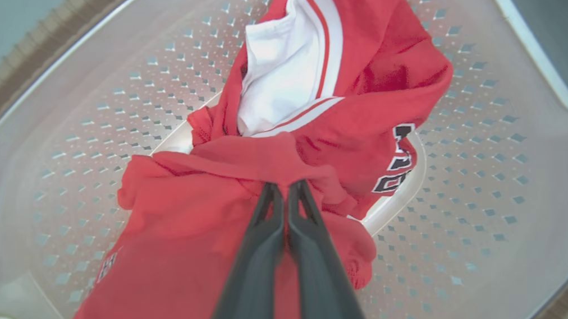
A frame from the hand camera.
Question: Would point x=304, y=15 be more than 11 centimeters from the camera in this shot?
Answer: yep

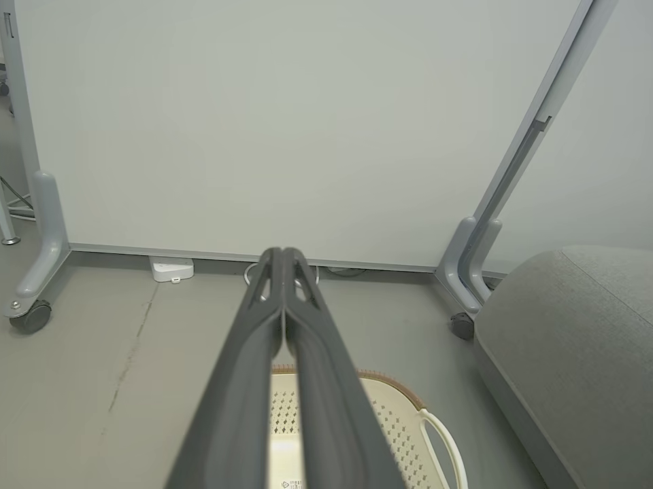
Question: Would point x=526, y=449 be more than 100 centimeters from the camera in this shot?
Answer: nope

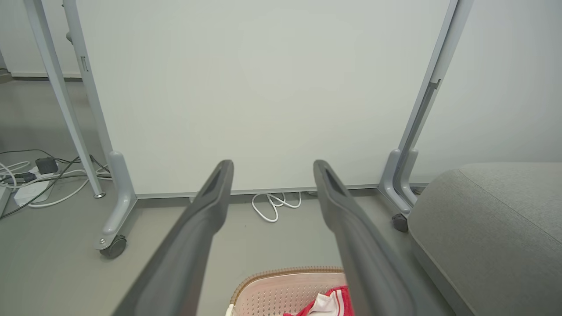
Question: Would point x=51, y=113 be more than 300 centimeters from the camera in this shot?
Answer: nope

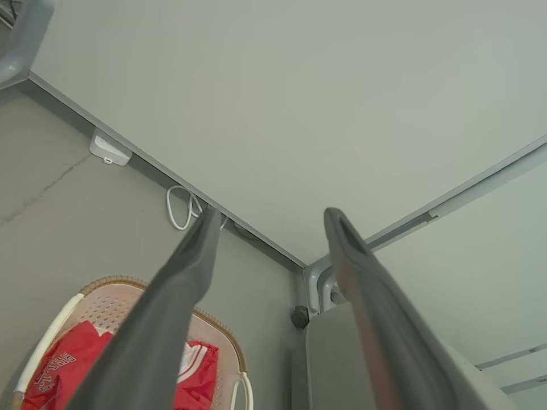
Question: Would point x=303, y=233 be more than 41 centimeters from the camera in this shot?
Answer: yep

